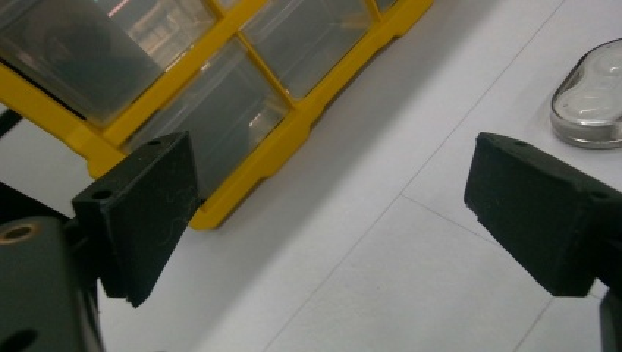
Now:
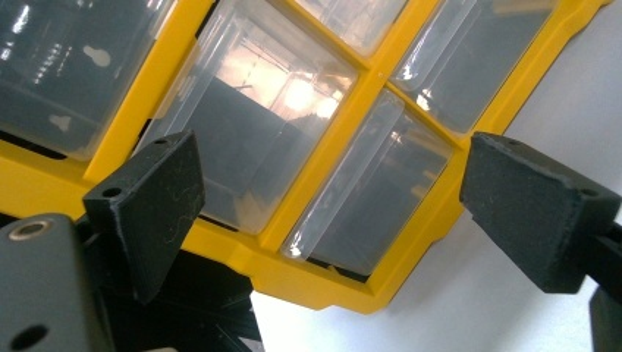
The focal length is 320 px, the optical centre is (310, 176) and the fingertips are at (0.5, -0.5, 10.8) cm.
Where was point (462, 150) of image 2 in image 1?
[296, 111]
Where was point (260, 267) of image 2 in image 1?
[98, 152]
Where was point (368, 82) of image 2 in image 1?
[221, 26]
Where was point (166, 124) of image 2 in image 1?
out of view
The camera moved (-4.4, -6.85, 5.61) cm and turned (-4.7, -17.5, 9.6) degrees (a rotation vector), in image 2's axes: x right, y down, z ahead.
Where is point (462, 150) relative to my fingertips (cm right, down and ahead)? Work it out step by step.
Match in image 1: (296, 111)
Lens distortion: small
Corrected for the turn = (296, 111) rotated by (4.7, 17.5, -9.6) degrees = (382, 76)
Parallax in x = 382 - 462 = -80 px
Pixels from centre = 382 - 310 = 72 px
Depth = (focal length * move right - pixels from centre * move ahead) / parallax = (320 * (-4.4) - 72 * 5.61) / (-80) = (-1408 - 403.92) / (-80) = -1811.92 / (-80) = 22.6 cm
Right of the camera = (x - centre x) * depth / focal length = (462 - 310) * 22.6 / 320 = 10.7 cm
Down from the camera = (y - centre y) * depth / focal length = (150 - 176) * 22.6 / 320 = -1.8 cm
From the fingertips = (right, down, depth) - fingertips = (10.7, -1.8, 22.6) - (0.5, -0.5, 10.8) = (10.2, -1.3, 11.8) cm
Is that point where the fingertips would close? no
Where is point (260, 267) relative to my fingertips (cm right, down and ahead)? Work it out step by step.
Match in image 1: (98, 152)
Lens distortion: small
Corrected for the turn = (98, 152) rotated by (4.7, 17.5, -9.6) degrees = (214, 154)
Parallax in y = 154 - 267 = -113 px
Pixels from centre = 154 - 176 = -22 px
Depth = (focal length * move down - pixels from centre * move ahead) / parallax = (320 * (-6.85) - (-22) * 5.61) / (-113) = (-2192 - (-123.42)) / (-113) = -2068.58 / (-113) = 18.3 cm
Right of the camera = (x - centre x) * depth / focal length = (260 - 310) * 18.3 / 320 = -2.9 cm
Down from the camera = (y - centre y) * depth / focal length = (267 - 176) * 18.3 / 320 = 5.2 cm
From the fingertips = (right, down, depth) - fingertips = (-2.9, 5.2, 18.3) - (0.5, -0.5, 10.8) = (-3.4, 5.7, 7.5) cm
Is that point where the fingertips would close? no
